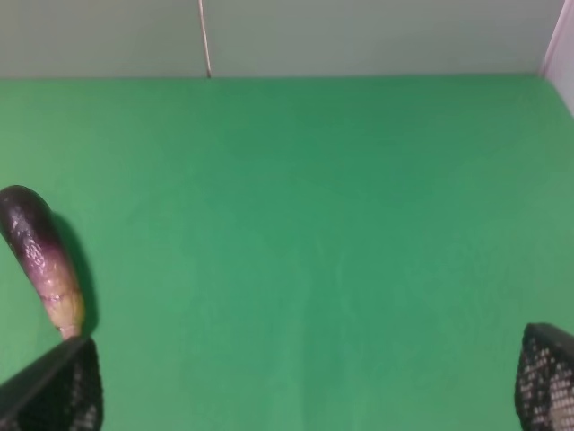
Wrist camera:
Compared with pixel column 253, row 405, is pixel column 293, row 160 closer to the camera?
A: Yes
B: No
B
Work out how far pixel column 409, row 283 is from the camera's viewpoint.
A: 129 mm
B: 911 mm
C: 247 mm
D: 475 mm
D
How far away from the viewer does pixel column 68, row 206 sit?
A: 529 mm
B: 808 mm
A
